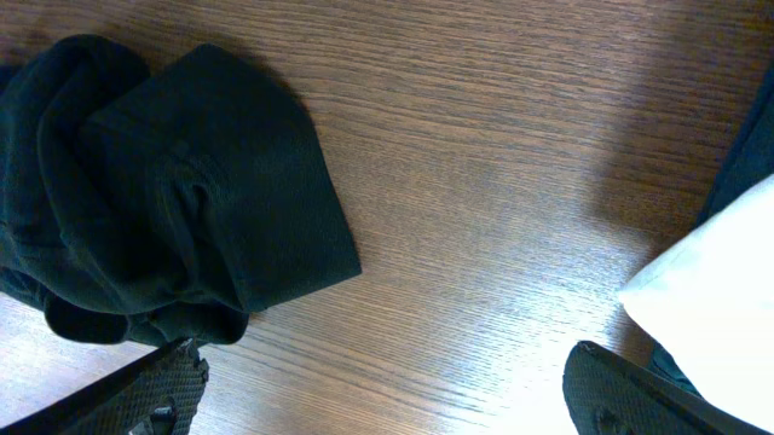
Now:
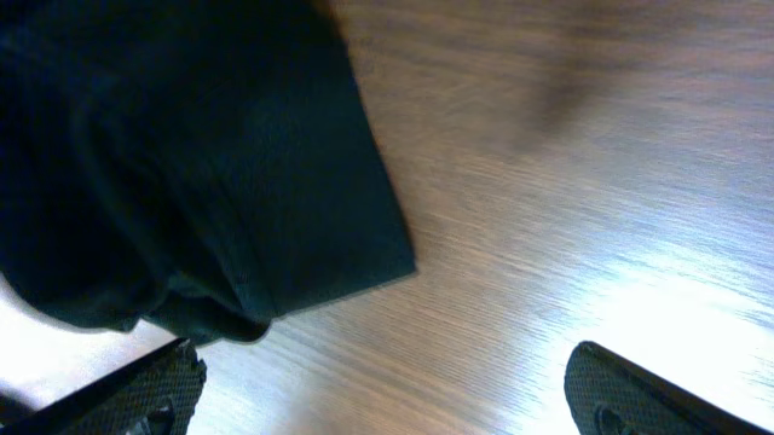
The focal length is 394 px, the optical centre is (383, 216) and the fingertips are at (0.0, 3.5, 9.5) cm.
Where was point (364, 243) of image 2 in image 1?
[322, 253]
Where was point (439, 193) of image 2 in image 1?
[374, 217]
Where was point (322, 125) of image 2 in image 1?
[296, 173]
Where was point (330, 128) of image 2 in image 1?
[302, 175]
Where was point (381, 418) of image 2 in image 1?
[334, 402]
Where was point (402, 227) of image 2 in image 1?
[350, 241]
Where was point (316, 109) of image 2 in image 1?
[292, 163]
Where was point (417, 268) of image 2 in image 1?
[361, 270]
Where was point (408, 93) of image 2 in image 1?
[354, 153]
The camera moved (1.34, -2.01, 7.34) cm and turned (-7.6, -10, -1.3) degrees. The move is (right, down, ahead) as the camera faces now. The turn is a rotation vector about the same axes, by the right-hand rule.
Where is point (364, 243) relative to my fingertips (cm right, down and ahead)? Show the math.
Same point in image 1: (322, 253)
Lens distortion: small
With the camera's turn undone = (322, 253) rotated by (7.6, 10, 1.3) degrees = (391, 200)
Shift in y = 200 - 243 = -43 px
Pixels from centre = 200 - 216 = -16 px
Depth = (focal length * move down - pixels from centre * move ahead) / shift = (394 * (-2.01) - (-16) * 7.34) / (-43) = (-791.94 - (-117.44)) / (-43) = -674.5 / (-43) = 15.7 cm
Right of the camera = (x - centre x) * depth / focal length = (364 - 383) * 15.7 / 394 = -0.8 cm
Down from the camera = (y - centre y) * depth / focal length = (243 - 216) * 15.7 / 394 = 1.1 cm
Offset = (right, down, depth) - fingertips = (-0.8, 1.1, 15.7) - (0.0, 3.5, 9.5) = (-0.8, -2.4, 6.2) cm
Would the fingertips close on that exact spot? no
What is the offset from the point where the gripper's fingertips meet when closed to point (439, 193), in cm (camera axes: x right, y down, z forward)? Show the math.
Same point in image 1: (374, 217)
Lens distortion: small
With the camera's turn undone = (374, 217) rotated by (7.6, 10, 1.3) degrees = (444, 165)
Shift in y = 165 - 193 = -28 px
Pixels from centre = 165 - 216 = -51 px
Depth = (focal length * move down - pixels from centre * move ahead) / shift = (394 * (-2.01) - (-51) * 7.34) / (-28) = (-791.94 - (-374.34)) / (-28) = -417.6 / (-28) = 14.9 cm
Right of the camera = (x - centre x) * depth / focal length = (439 - 383) * 14.9 / 394 = 2.1 cm
Down from the camera = (y - centre y) * depth / focal length = (193 - 216) * 14.9 / 394 = -0.9 cm
Offset = (right, down, depth) - fingertips = (2.1, -0.9, 14.9) - (0.0, 3.5, 9.5) = (2.1, -4.4, 5.4) cm
Would the fingertips close on that exact spot? no
